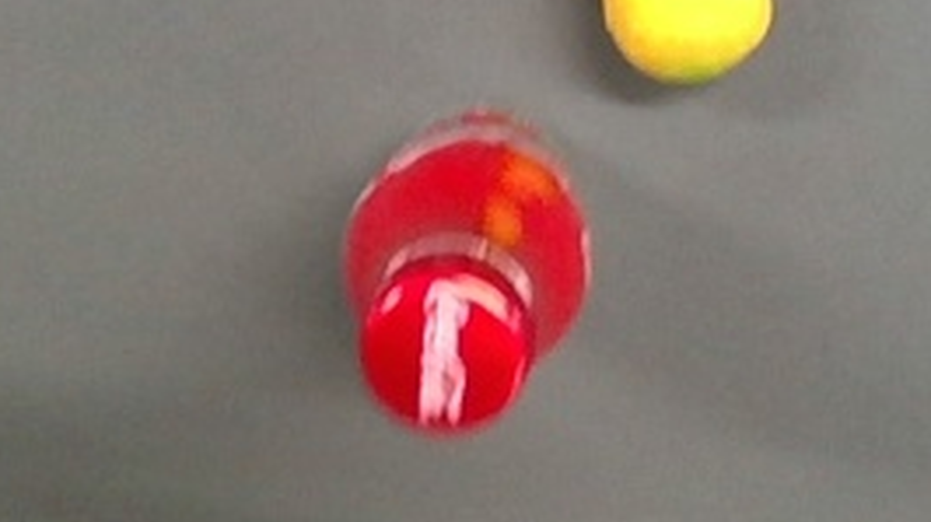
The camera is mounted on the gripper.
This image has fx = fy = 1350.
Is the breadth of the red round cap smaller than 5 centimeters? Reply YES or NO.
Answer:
YES
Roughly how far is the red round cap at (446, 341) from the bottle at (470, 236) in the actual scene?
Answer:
2.5 centimeters
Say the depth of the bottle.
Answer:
22.5 centimeters
